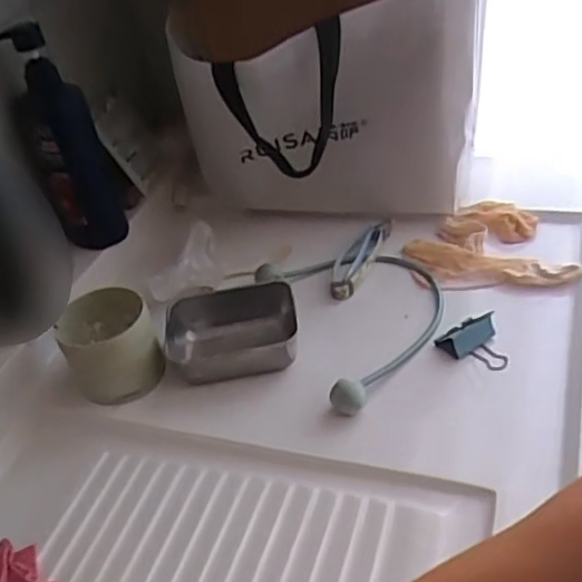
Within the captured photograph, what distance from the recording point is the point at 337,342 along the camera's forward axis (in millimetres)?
728

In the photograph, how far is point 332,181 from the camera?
898 millimetres

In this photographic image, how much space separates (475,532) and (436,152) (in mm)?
484

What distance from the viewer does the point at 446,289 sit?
766 millimetres

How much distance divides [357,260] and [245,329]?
16.4 cm

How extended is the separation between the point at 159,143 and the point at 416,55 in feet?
1.223

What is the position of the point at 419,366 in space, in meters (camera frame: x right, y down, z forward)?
(0.128, 0.076, 0.675)

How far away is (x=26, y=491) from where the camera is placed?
678 mm

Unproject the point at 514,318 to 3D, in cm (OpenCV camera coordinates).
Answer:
(22.9, 2.9, 70.7)

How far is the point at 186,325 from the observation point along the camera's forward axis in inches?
28.71

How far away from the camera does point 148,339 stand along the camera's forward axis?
0.647 meters

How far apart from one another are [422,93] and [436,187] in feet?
0.498

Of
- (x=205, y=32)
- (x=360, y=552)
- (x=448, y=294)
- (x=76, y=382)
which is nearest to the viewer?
(x=360, y=552)

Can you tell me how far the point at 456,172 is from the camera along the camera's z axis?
2.857 ft

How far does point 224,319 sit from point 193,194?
0.959 feet

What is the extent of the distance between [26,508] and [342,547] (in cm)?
34.6

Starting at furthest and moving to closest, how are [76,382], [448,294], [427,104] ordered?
[427,104]
[448,294]
[76,382]

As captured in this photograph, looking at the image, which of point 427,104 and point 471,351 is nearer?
point 471,351

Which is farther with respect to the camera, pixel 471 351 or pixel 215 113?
pixel 215 113

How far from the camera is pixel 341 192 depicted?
0.914 metres

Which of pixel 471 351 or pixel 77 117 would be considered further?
pixel 77 117

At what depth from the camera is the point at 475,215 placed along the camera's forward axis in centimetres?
84.5

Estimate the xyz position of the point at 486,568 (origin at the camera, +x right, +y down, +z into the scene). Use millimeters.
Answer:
(98, 138, 330)
